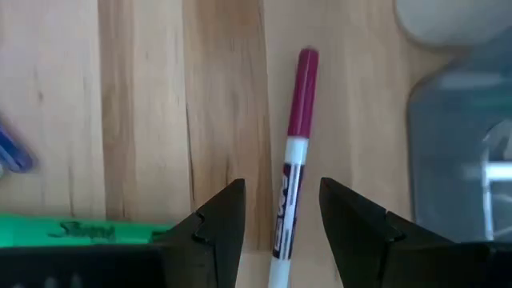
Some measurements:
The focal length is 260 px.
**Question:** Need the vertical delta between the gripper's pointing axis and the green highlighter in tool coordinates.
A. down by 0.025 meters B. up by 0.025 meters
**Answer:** A. down by 0.025 meters

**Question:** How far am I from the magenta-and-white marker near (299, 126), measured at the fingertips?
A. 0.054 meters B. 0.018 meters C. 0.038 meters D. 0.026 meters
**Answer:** C. 0.038 meters

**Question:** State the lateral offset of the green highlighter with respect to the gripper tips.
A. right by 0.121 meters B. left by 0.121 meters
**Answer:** B. left by 0.121 meters

